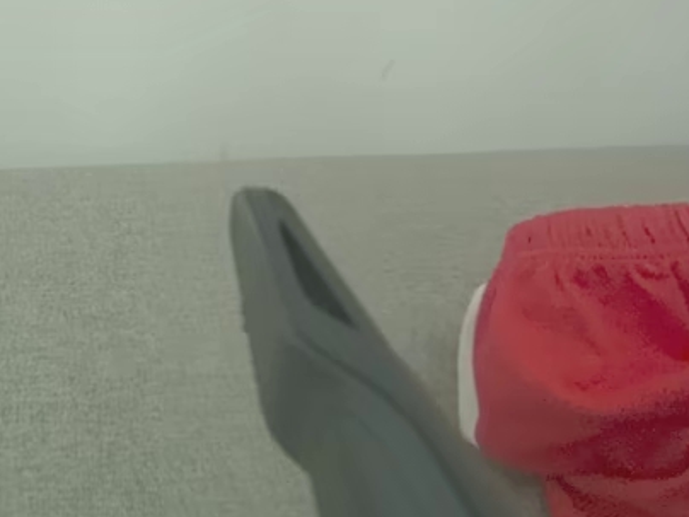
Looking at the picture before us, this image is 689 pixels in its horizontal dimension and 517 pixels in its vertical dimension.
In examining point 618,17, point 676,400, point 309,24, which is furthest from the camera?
point 618,17

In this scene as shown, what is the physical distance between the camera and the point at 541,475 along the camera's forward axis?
0.287m

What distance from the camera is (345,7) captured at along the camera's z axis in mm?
625

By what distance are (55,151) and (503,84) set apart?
347mm

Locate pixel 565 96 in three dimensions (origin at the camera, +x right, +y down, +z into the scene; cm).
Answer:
(16.3, -12.7, 72.3)

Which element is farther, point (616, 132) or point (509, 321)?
point (616, 132)

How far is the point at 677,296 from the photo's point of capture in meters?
0.266

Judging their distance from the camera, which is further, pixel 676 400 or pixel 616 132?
pixel 616 132

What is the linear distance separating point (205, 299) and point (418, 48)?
0.381 metres

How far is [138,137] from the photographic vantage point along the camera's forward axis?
2.019 ft

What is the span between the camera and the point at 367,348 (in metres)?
0.090

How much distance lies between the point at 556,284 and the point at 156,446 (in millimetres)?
128

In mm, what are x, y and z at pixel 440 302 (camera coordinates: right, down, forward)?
(35, 17, 363)

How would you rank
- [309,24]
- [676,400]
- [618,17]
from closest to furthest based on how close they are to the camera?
[676,400], [309,24], [618,17]

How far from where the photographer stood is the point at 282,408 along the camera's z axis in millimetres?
94

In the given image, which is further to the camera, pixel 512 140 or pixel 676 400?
pixel 512 140

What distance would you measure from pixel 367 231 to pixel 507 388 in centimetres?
16.1

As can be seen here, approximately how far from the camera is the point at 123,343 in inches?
12.07

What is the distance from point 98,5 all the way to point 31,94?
81 millimetres

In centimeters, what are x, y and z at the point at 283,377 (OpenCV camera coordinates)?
(-0.7, 1.3, 9.3)

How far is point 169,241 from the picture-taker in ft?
1.234

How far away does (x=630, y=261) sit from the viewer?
0.268 m

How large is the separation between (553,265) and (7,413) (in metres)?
0.175
